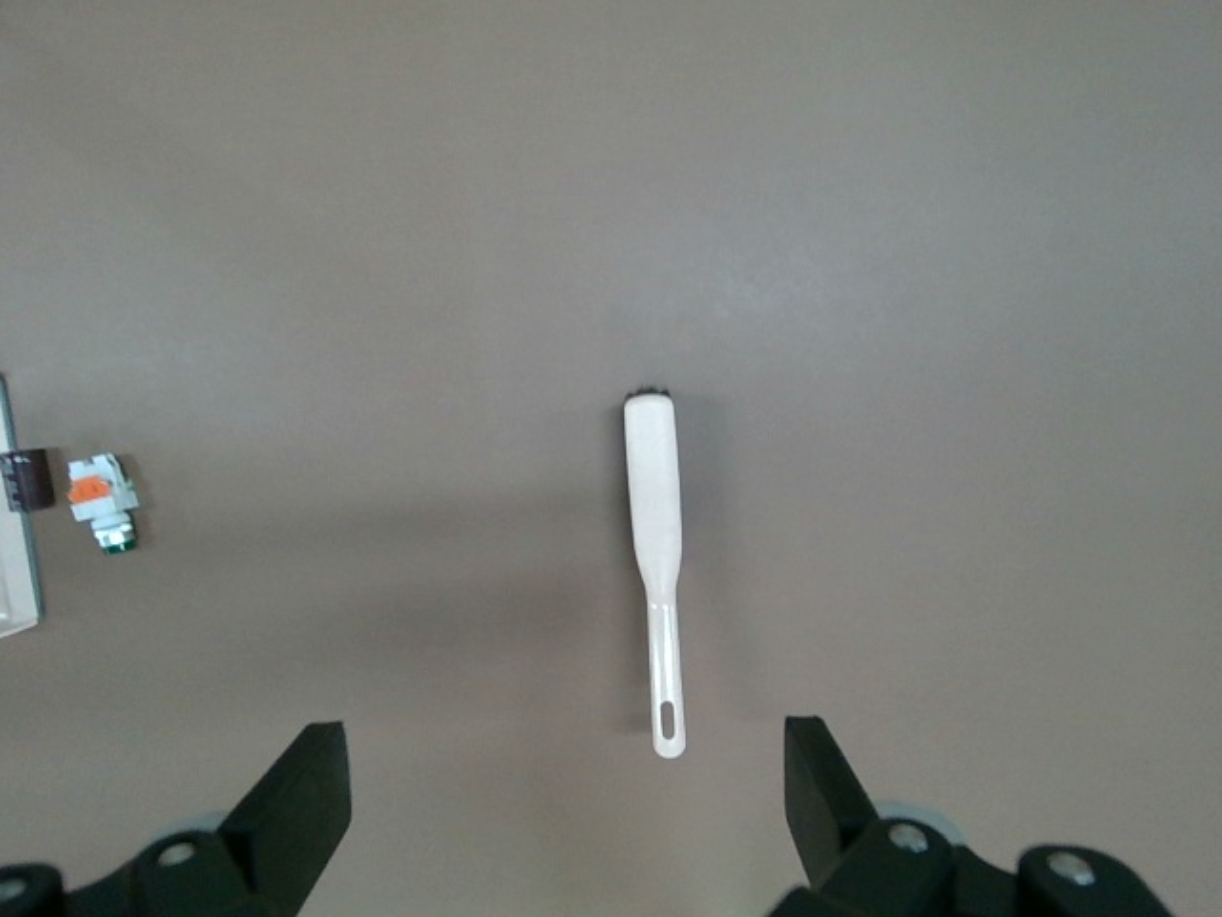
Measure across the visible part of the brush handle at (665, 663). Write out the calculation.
Actual span ≈ 12.3 cm
Edges: (663, 604), (669, 756)
Span in the image = sqrt((669 - 663)^2 + (756 - 604)^2) = 152 px
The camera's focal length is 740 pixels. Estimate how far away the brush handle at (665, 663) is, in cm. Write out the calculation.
Distance from the camera = focal length * actual span / span in the image = 740 * 12.3 / 152 = 59.9 cm
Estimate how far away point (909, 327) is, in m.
0.590
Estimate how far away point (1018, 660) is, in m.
0.619
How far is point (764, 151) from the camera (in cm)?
57.8
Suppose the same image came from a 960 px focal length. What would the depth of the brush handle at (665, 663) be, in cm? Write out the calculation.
Distance from the camera = focal length * actual span / span in the image = 960 * 12.3 / 152 = 77.7 cm
